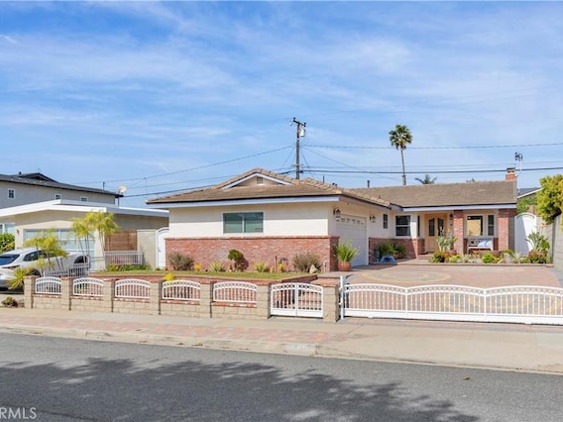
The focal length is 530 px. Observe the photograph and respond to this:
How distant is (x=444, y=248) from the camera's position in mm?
27531

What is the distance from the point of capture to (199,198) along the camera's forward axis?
22.7 meters

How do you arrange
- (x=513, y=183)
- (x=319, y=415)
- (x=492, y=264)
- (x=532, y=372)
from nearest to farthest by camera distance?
(x=319, y=415), (x=532, y=372), (x=492, y=264), (x=513, y=183)

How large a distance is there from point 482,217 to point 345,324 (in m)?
19.8

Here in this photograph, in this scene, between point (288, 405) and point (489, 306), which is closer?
point (288, 405)

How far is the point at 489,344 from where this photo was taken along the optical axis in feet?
33.0

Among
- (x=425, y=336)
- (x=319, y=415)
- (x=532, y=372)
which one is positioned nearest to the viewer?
(x=319, y=415)

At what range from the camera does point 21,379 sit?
26.8ft

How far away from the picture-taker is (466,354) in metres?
9.42

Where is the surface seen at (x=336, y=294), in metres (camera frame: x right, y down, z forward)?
(1.35, 2.06, 13.05)

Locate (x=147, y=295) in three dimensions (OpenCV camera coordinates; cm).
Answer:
(-395, 250, 1570)

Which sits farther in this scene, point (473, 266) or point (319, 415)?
point (473, 266)

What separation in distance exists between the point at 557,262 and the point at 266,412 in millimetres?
16930

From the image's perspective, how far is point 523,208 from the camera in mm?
43740

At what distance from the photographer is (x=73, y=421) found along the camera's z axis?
20.1 ft

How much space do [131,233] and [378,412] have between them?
22.1m

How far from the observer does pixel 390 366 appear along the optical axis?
896cm

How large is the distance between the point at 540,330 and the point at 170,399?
8.00m

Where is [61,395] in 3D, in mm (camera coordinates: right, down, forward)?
(-2964, 2497, 7215)

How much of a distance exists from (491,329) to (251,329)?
5.31 meters

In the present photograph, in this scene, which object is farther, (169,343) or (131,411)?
(169,343)

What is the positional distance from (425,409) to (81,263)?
20.4 meters

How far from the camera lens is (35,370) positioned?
881 centimetres
